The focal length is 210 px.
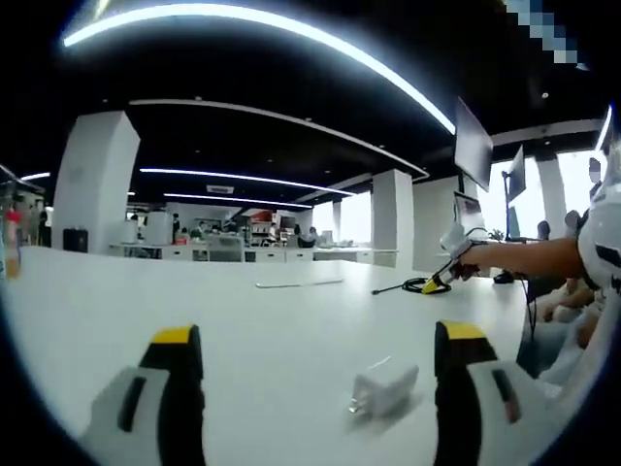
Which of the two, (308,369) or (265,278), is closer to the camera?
(308,369)

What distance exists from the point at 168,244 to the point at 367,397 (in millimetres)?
2630

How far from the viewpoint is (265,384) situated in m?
0.15

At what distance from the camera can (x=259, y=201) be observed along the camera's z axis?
6.32 meters

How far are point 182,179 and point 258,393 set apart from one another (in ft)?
20.34

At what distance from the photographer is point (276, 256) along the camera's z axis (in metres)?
2.60

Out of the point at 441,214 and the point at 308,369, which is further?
the point at 441,214

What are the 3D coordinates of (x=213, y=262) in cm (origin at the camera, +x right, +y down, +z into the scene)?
(-52.8, 16.2, 97.5)

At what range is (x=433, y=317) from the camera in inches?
12.03

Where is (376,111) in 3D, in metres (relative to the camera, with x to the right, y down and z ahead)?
(0.950, -1.833, 2.626)

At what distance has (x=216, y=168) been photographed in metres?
4.48

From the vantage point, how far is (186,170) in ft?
14.01

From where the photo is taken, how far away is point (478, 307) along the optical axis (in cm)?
30.9

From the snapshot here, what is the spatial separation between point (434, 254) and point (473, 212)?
4.65m

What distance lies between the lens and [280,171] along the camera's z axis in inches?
197.36

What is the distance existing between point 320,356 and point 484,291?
503 mm

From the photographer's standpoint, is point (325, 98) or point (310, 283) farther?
point (325, 98)

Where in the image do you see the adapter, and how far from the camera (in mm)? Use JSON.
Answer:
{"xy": [385, 390], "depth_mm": 103}
